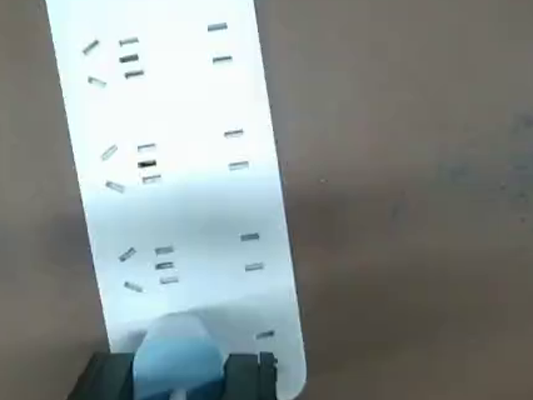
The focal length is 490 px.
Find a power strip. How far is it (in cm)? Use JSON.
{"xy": [172, 148], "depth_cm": 19.4}
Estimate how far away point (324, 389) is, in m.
0.229
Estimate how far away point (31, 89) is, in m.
0.212
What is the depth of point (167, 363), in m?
0.141
